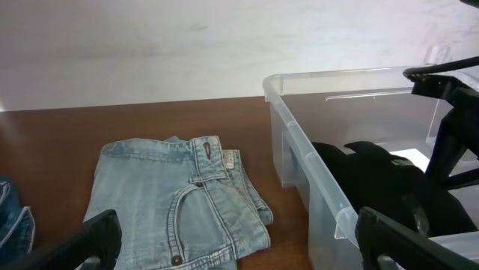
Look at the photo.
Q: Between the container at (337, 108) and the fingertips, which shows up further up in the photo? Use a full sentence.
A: In the photo, the container at (337, 108) appears further up.
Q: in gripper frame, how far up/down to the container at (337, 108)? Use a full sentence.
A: For the arm to point straight at the container at (337, 108), its up/down shift in the gripper frame is 55 mm down.
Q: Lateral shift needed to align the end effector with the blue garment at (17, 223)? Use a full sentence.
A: The lateral offset of the blue garment at (17, 223) from the gripper fingertips is 233 mm to the left.
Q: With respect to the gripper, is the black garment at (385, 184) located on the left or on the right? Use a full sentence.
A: The black garment at (385, 184) lies to the gripper's right.
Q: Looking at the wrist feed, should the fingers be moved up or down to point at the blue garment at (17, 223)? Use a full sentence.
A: In the gripper's camera frame, the direction toward the blue garment at (17, 223) is down.
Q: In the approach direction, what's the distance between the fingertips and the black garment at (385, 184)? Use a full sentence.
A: The black garment at (385, 184) lies ahead of the gripper tips, along the gripper axis, by 129 mm.
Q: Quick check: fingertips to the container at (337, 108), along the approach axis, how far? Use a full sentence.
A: The container lies ahead of the gripper tips, along the gripper axis, by 286 mm.
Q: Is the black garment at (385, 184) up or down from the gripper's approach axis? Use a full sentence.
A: In the gripper frame, pointing straight at the black garment at (385, 184) requires the gripper to move down.
